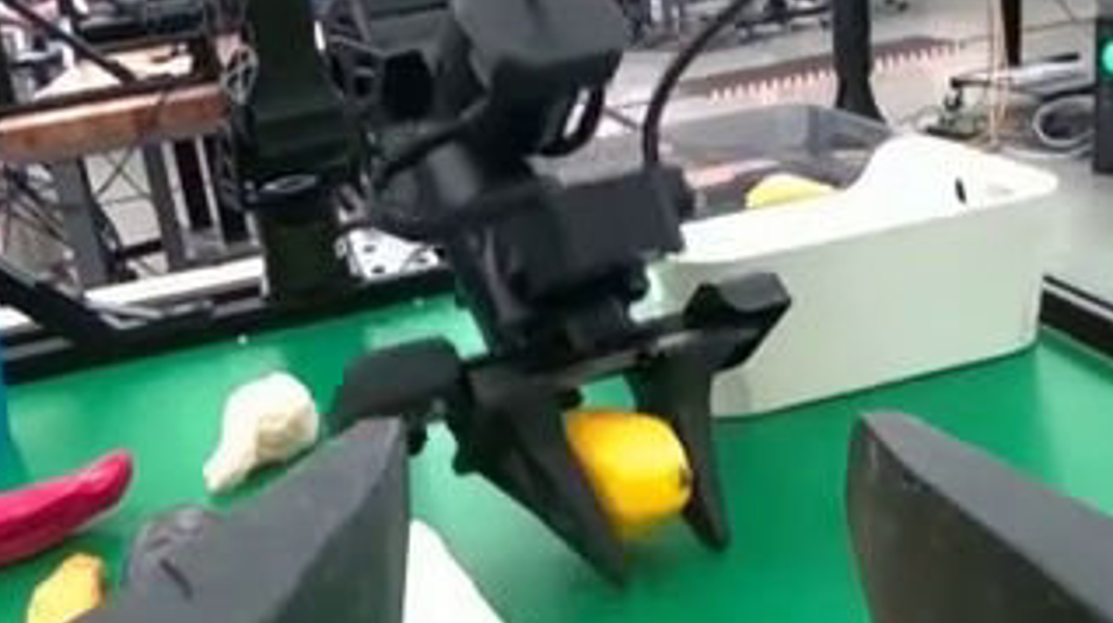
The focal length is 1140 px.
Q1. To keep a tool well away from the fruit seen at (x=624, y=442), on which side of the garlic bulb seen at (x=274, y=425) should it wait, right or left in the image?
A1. Left

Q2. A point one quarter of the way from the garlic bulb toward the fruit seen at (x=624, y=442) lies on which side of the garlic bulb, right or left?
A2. Right

